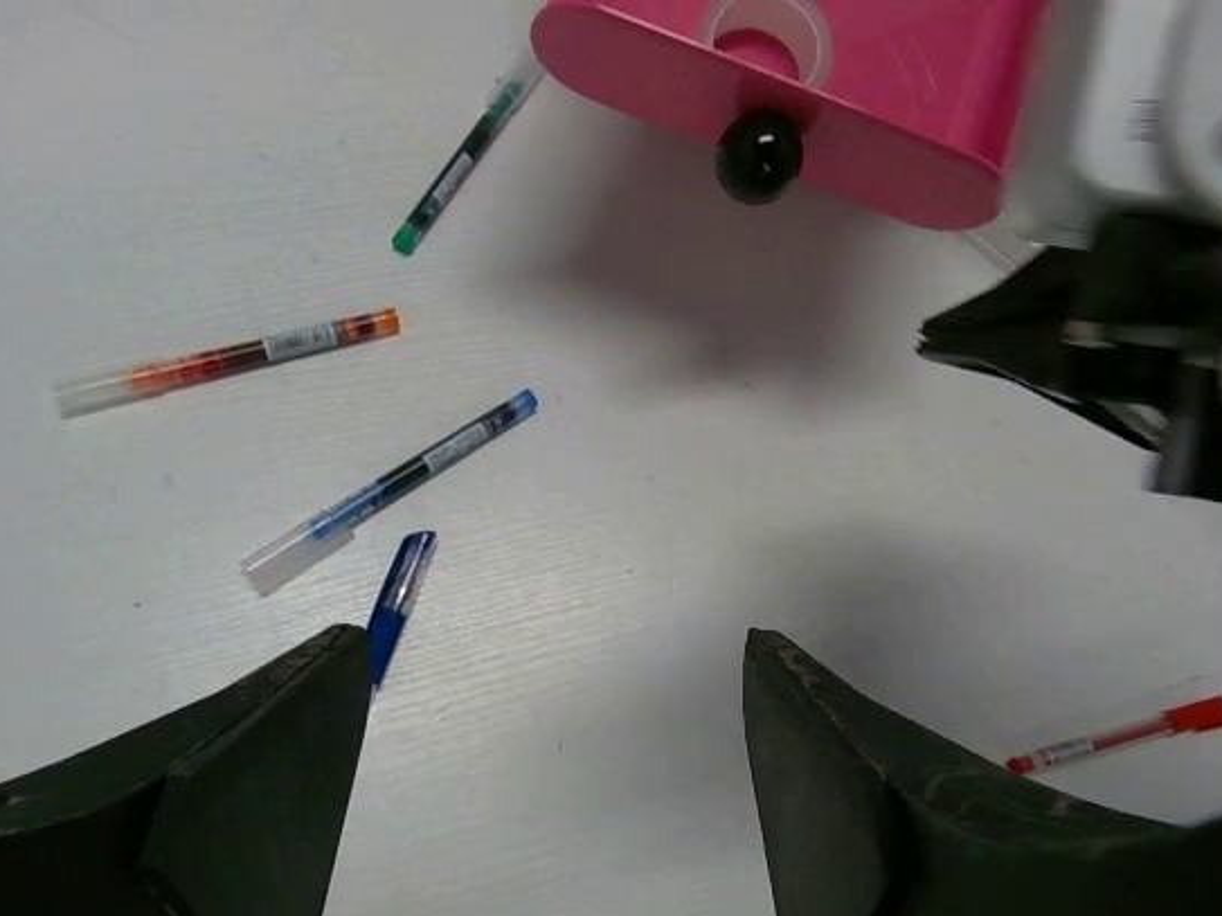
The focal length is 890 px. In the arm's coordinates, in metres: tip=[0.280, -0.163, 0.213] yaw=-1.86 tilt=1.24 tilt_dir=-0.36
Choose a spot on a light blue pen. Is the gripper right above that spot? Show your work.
Light blue pen: pixel (318, 539)
Where the gripper would land: (462, 770)
Error right in the image ≈ -0.063 m
Error up in the image ≈ 0.089 m
Image right, in the arm's axes = (cos(yaw), sin(yaw)) = (cos(-1.86), sin(-1.86)) = (-0.285, -0.958)
Image up, in the arm's axes = (-sin(yaw), cos(yaw)) = (0.958, -0.285)
Move = error right × image right + error up × image up = -0.063 × (-0.285, -0.958) + 0.089 × (0.958, -0.285) = (0.103, 0.035) m
Goal = tip + move = (0.280, -0.163) + (0.103, 0.035) = (0.383, -0.128) m
Length of the move = √(0.103² + 0.035²) = 0.109 m
Lined up (within 0.02 m)? 0.109 ≥ 0.02, so no
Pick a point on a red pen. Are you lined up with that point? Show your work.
Red pen: pixel (1209, 714)
Where the gripper would land: (462, 770)
Error right in the image ≈ 0.337 m
Error up in the image ≈ 0.031 m
Image right, in the arm's axes = (cos(yaw), sin(yaw)) = (cos(-1.86), sin(-1.86)) = (-0.285, -0.958)
Image up, in the arm's axes = (-sin(yaw), cos(yaw)) = (0.958, -0.285)
Move = error right × image right + error up × image up = 0.337 × (-0.285, -0.958) + 0.031 × (0.958, -0.285) = (-0.066, -0.332) m
Goal = tip + move = (0.280, -0.163) + (-0.066, -0.332) = (0.214, -0.495) m
Length of the move = √((-0.066)² + (-0.332)²) = 0.338 m
Lined up (within 0.02 m)? 0.338 ≥ 0.02, so no
